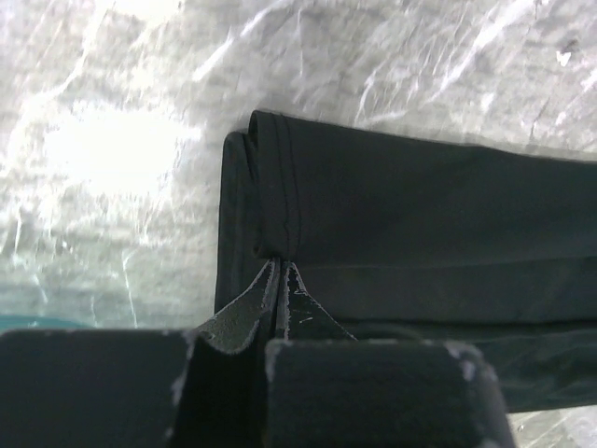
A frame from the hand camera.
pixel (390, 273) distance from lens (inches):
9.9
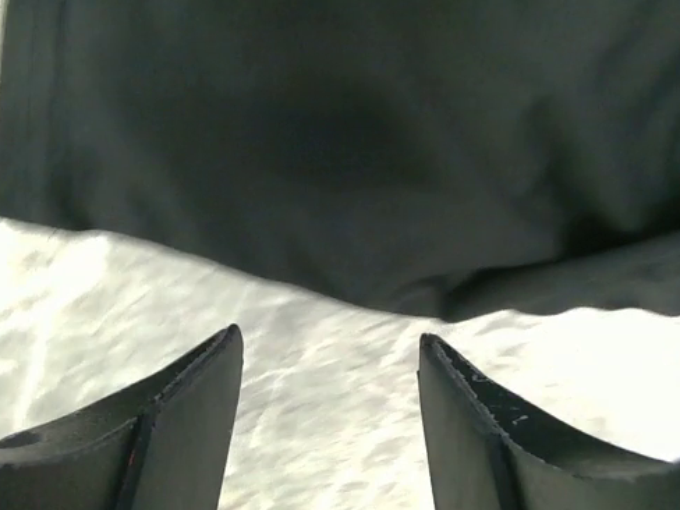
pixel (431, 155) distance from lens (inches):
8.8
